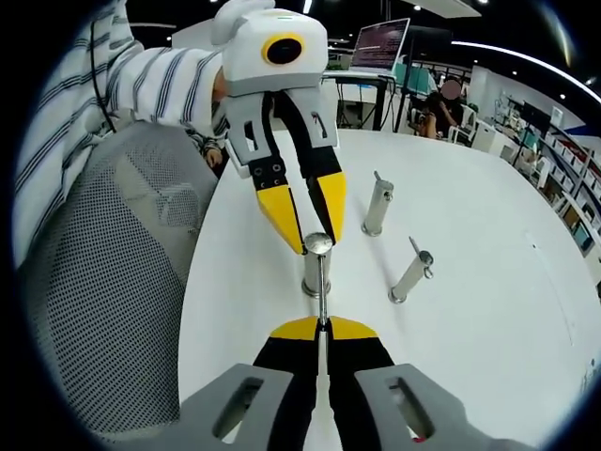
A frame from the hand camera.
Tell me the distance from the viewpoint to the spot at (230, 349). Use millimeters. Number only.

133

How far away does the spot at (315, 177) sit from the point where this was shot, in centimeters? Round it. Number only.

13

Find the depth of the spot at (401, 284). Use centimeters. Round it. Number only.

16

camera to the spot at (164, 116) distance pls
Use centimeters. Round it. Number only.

15

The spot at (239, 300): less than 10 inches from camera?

Yes.

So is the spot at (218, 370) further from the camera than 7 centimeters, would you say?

Yes.

